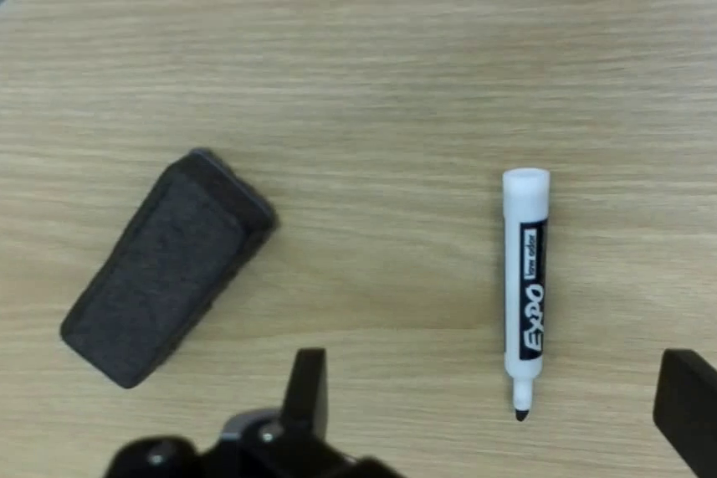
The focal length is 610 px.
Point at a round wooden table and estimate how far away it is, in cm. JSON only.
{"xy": [370, 91], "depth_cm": 25.6}
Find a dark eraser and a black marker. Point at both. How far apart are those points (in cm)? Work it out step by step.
Dark eraser: at (170, 269), depth ≈ 28.1 cm
Black marker: at (525, 275), depth ≈ 25.2 cm
Gap across the image ≈ 15.6 cm
Depth gap = 28.1 - 25.2 = 2.9 cm
Straight-line distance = √(gap across the image² + depth gap²) = √(15.6² + 2.9²) = 15.9 cm
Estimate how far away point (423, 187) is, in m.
0.267
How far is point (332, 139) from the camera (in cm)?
26.7
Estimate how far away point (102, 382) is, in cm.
36.0
